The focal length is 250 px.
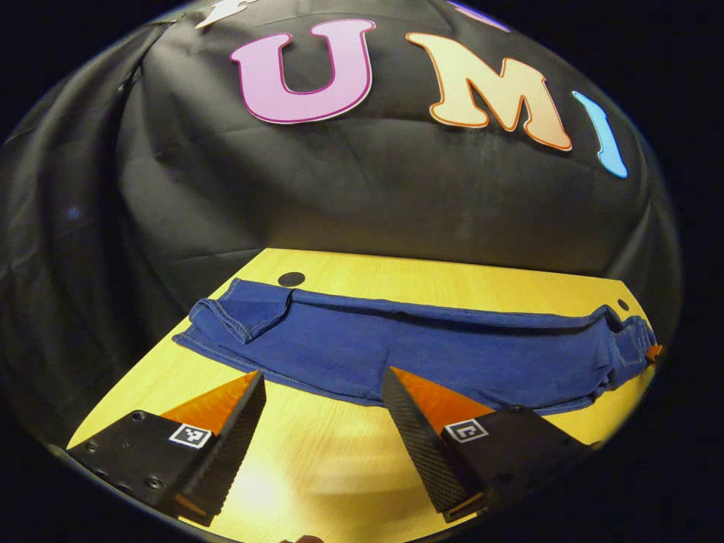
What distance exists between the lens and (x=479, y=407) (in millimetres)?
89

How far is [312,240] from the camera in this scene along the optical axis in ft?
1.814

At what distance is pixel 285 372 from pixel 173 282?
1.963 feet

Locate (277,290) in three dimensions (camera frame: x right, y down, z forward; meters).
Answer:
(-0.143, 0.037, 0.390)

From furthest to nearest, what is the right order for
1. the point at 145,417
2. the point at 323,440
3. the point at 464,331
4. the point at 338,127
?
the point at 338,127, the point at 464,331, the point at 323,440, the point at 145,417

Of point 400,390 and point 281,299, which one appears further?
point 281,299

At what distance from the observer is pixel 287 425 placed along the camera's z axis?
0.185 metres

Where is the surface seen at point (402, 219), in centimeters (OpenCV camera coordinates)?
(8.6, -12.3, 48.9)

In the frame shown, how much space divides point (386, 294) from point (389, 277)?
6.3cm

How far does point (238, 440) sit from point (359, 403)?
16.9 centimetres

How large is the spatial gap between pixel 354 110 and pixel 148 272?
0.761m

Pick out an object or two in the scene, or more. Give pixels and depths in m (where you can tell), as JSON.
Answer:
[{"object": "jeans", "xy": [412, 351], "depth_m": 0.289}, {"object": "wooden table", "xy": [322, 467]}]

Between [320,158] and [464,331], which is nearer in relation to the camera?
[464,331]

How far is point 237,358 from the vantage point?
0.260 meters

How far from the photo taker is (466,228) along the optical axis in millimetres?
479

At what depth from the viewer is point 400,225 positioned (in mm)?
500

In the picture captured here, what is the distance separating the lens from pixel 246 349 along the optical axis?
27.3 centimetres

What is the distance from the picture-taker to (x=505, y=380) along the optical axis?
230 millimetres
